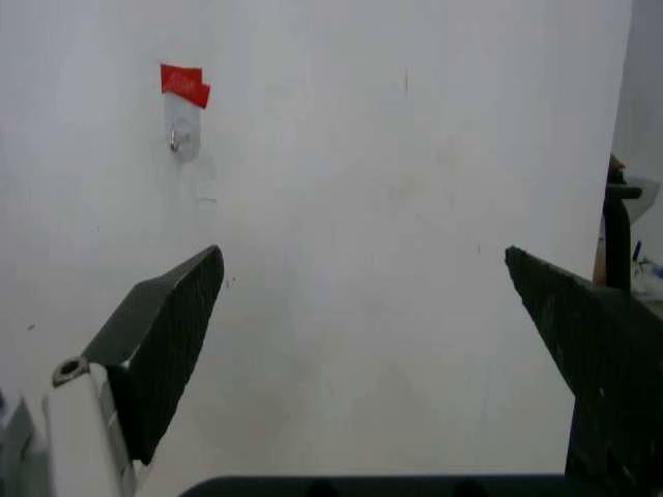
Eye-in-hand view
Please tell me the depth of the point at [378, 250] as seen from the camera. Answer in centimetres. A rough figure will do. Estimated at 43 centimetres.
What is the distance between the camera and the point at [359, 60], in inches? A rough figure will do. That's 15 inches.
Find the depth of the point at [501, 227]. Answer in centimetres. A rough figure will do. I'd estimate 42 centimetres.
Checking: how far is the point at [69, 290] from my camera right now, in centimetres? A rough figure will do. 45 centimetres from the camera.
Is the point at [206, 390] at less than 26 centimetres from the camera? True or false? False
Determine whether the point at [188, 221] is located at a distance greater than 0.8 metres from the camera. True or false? False
